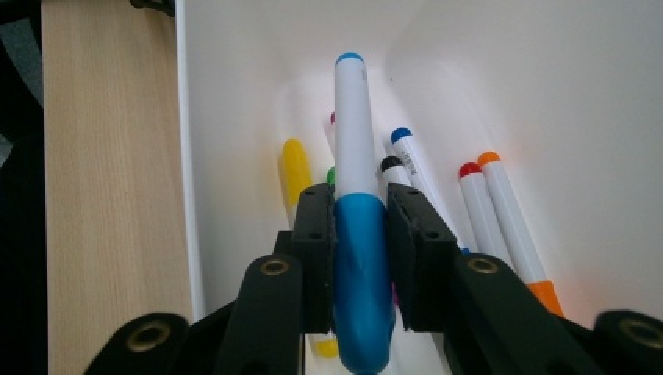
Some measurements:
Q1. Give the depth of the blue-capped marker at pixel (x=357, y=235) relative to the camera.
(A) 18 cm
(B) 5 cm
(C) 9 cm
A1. C

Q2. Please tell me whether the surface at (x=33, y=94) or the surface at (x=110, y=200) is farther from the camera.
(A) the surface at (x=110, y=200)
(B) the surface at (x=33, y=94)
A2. B

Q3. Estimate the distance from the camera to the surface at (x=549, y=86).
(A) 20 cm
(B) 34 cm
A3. A

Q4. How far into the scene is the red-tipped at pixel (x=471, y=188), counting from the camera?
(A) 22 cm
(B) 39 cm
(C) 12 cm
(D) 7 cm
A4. A

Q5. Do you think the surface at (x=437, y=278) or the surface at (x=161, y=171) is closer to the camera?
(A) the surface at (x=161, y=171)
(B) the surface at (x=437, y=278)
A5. B

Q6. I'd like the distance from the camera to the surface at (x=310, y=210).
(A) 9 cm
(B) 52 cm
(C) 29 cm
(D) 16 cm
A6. A

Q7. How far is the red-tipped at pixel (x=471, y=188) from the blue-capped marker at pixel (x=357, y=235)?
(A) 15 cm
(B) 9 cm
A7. A

